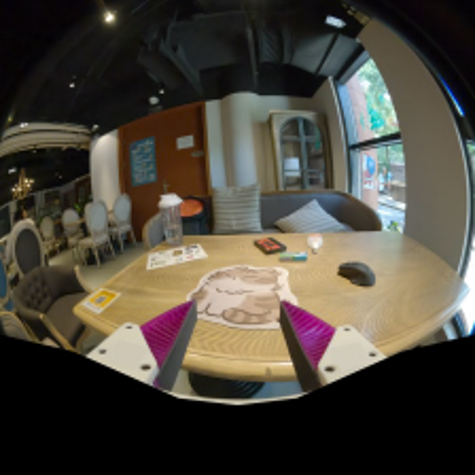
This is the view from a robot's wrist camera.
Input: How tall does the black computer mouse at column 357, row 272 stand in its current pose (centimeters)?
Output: About 3.2 centimetres
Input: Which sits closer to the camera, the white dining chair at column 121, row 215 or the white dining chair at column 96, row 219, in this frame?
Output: The white dining chair at column 96, row 219
